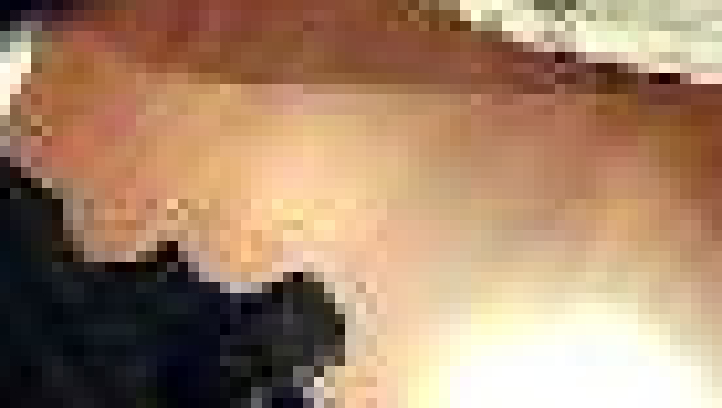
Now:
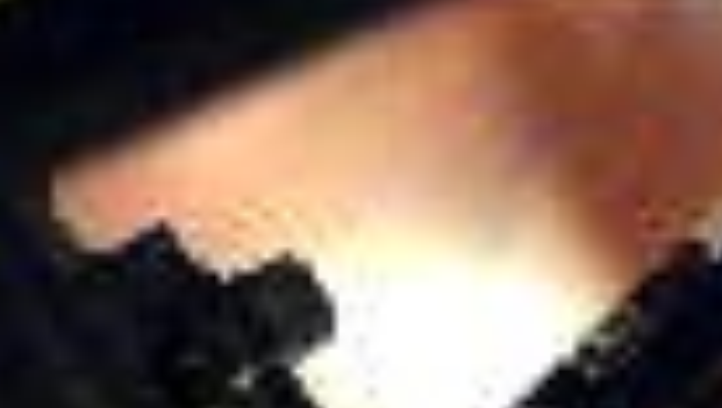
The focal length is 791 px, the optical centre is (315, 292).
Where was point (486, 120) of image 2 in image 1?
[683, 254]
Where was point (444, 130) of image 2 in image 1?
[635, 278]
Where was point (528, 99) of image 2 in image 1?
out of view
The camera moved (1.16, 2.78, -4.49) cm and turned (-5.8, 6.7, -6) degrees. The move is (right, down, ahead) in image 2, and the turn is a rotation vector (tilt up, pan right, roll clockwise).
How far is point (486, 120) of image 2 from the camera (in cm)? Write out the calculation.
Match in image 1: (683, 254)
Lens distortion: too large to triangulate
Depth by eye ≈ 19.5 cm
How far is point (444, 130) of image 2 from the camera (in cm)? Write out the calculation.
Match in image 1: (635, 278)
Lens distortion: too large to triangulate
Depth by eye ≈ 19.1 cm
